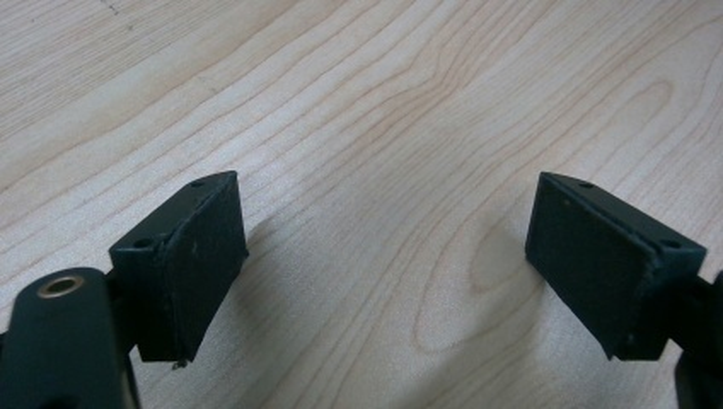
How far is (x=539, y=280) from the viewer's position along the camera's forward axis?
0.10 metres

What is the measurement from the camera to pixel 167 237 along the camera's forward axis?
6.4 centimetres

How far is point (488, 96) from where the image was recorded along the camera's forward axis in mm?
126

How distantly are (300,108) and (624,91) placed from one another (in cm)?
11.2

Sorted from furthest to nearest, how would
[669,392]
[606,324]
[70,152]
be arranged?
[70,152]
[669,392]
[606,324]

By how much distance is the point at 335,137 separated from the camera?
119mm

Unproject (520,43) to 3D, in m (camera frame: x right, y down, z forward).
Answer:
(0.059, -0.060, 0.136)

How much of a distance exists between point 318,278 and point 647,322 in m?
0.07

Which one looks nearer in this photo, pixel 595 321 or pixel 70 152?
pixel 595 321

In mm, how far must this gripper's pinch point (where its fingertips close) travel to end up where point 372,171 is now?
14

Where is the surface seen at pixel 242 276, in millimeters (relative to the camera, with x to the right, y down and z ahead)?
(-32, 20, 101)

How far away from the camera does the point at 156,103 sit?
123mm

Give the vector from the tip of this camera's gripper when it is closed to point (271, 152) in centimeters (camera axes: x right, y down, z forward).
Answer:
(-3.8, -1.8, 0.4)

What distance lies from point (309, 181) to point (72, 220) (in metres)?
0.07

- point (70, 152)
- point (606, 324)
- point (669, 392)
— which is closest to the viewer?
point (606, 324)

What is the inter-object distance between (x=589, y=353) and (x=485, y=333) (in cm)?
2.6

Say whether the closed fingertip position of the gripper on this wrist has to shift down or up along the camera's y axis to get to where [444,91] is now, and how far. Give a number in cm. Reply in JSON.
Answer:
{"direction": "up", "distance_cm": 4.1}

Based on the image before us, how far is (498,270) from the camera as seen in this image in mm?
102

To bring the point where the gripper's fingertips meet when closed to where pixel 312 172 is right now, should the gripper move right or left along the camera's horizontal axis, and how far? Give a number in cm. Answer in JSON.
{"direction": "left", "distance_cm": 2.5}

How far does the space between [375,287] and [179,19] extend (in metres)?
0.12

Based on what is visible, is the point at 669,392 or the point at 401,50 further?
the point at 401,50

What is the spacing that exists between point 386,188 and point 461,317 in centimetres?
4.2

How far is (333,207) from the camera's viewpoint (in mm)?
109

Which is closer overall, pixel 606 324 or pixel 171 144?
pixel 606 324

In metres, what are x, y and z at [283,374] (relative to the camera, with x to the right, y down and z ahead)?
(-0.019, 0.042, 0.091)

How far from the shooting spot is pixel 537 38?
138 millimetres

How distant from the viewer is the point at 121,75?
127 millimetres
